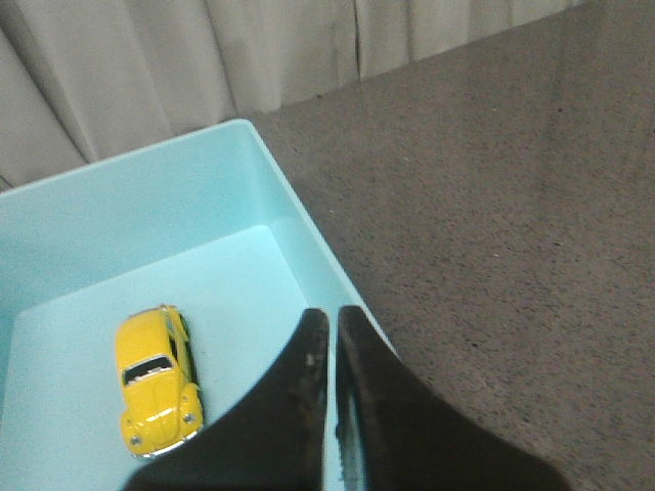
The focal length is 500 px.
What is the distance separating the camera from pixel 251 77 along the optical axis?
0.609 metres

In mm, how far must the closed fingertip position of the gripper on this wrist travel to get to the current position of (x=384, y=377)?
39

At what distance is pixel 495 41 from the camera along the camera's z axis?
688 millimetres

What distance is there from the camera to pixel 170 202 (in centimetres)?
40.6

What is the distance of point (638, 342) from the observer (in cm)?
31.9

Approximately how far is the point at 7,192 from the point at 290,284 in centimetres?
21.2

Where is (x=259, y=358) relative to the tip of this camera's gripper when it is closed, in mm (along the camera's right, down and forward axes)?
(-47, 59, 231)

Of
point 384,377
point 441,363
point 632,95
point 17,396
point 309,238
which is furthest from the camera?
point 632,95

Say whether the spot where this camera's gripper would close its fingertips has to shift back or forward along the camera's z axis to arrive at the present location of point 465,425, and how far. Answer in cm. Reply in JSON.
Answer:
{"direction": "back", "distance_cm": 5.0}

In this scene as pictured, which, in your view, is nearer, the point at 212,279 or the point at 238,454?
the point at 238,454

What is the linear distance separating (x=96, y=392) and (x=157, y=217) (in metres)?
0.137

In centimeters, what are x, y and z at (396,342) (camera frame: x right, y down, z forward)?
(4.7, 8.0, 34.5)

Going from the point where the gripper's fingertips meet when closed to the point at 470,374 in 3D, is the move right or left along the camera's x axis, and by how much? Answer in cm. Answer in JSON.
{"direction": "right", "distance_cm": 9.0}

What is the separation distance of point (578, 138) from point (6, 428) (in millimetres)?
529

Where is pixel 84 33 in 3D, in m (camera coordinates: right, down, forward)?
(-0.239, -0.188, 0.500)

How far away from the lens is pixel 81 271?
16.27 inches

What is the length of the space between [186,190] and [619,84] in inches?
18.79

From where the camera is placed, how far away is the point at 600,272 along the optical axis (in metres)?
0.366

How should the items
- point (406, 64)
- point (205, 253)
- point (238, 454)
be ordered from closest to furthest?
point (238, 454) → point (205, 253) → point (406, 64)

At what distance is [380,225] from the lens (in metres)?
0.440

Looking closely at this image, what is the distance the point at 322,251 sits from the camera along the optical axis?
27.3 centimetres

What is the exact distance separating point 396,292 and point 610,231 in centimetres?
17.4

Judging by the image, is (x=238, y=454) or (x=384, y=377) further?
(x=384, y=377)

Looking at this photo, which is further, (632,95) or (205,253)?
(632,95)

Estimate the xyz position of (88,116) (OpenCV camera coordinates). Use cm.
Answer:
(-25.9, -11.8, 54.9)

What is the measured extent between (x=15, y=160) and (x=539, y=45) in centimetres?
63.9

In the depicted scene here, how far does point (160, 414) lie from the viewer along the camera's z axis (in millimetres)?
304
